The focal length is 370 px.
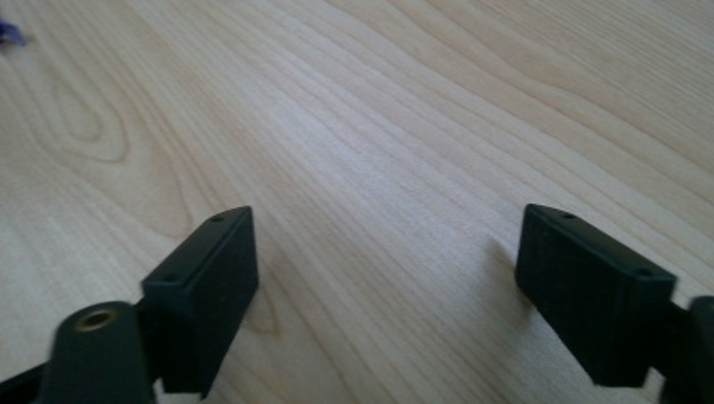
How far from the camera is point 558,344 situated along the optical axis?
0.099 meters

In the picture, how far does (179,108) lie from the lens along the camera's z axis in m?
0.128

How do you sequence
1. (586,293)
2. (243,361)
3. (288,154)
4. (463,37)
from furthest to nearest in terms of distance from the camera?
1. (463,37)
2. (288,154)
3. (243,361)
4. (586,293)

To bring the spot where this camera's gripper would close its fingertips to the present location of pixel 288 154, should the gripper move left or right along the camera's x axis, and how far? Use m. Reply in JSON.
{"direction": "left", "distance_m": 0.031}

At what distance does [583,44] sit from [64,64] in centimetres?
19.8

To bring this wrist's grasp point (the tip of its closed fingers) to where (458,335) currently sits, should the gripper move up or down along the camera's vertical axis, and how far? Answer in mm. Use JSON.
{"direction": "down", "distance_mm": 30}

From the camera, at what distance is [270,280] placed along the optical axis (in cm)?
10.4

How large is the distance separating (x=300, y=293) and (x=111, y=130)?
86mm

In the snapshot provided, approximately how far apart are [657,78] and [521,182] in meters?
0.075

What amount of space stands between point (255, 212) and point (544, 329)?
90 mm

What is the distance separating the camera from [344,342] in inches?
3.86

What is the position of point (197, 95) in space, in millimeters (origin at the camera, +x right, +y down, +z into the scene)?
(-56, -38, 130)

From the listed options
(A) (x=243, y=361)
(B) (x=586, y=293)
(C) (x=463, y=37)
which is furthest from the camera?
(C) (x=463, y=37)

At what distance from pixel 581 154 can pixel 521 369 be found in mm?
74

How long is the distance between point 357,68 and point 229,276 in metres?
0.094

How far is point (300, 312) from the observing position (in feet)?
0.331

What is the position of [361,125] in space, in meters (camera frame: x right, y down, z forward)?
(0.002, -0.026, 0.126)

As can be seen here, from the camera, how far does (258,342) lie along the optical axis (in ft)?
0.320

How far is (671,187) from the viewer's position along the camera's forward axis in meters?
0.119

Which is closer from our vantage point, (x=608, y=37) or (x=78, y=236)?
(x=78, y=236)

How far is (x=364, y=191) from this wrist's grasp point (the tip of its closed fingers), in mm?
12

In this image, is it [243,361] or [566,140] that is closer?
[243,361]

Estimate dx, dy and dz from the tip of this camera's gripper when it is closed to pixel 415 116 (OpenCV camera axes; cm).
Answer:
(1.2, -3.6, 1.5)

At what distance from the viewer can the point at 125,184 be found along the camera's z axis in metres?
0.115

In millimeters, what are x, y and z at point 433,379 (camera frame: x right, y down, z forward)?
(20, 46, 95)

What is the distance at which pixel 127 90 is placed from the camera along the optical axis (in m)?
0.130

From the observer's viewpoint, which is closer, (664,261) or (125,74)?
(664,261)
